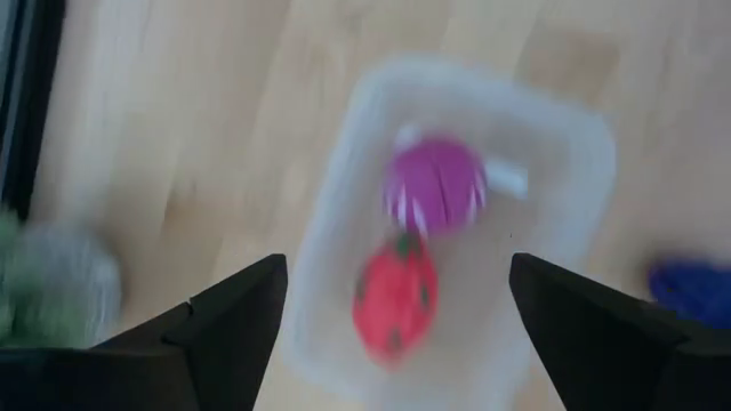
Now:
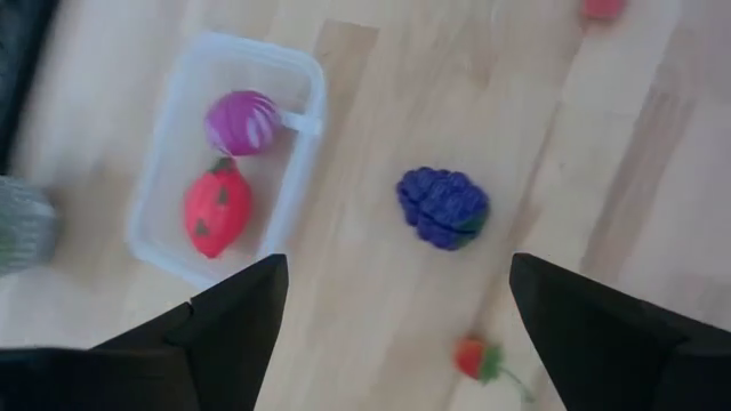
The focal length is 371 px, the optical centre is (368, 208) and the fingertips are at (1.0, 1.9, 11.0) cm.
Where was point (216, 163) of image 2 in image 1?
[396, 242]
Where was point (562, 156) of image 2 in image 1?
out of view
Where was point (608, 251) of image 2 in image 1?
out of view
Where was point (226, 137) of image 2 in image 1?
[434, 213]
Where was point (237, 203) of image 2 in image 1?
[428, 297]
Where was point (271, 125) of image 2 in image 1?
[488, 194]
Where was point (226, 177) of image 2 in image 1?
[417, 264]
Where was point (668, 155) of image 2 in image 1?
out of view
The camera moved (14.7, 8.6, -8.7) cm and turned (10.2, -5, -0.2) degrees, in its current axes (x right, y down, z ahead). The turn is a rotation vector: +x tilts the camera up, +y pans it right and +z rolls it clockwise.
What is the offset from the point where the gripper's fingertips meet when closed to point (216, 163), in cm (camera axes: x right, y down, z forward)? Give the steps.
In image 1: (396, 242)
Lens distortion: small
With the camera's turn undone = (396, 242) rotated by (-10.2, 5, 0.2) degrees = (430, 311)
Parallax in x = 430 - 216 = 214 px
Pixels from centre = 430 - 368 = 62 px
Depth = (focal length * move right - pixels from centre * move ahead) / parallax = (371 * 14.7 - 62 * (-8.7)) / 214 = (5453.7 - (-539.4)) / 214 = 5993.1 / 214 = 28.0 cm
Right of the camera = (x - centre x) * depth / focal length = (216 - 368) * 28.0 / 371 = -11.5 cm
Down from the camera = (y - centre y) * depth / focal length = (163 - 208) * 28.0 / 371 = -3.4 cm
From the fingertips = (right, down, depth) - fingertips = (-11.5, -3.4, 28.0) - (1.0, 1.9, 11.0) = (-12.5, -5.3, 17.0) cm
Between the fingers? no
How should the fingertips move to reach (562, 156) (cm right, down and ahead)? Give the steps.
In image 1: out of view, so can't triangulate
Depth: about 24.2 cm
Right of the camera = (x - centre x) * depth / focal length = (562 - 368) * 24.2 / 371 = 12.7 cm
Down from the camera = (y - centre y) * depth / focal length = (156 - 208) * 24.2 / 371 = -3.4 cm
From the fingertips = (right, down, depth) - fingertips = (12.7, -3.4, 24.2) - (1.0, 1.9, 11.0) = (11.7, -5.3, 13.2) cm
Between the fingers? no
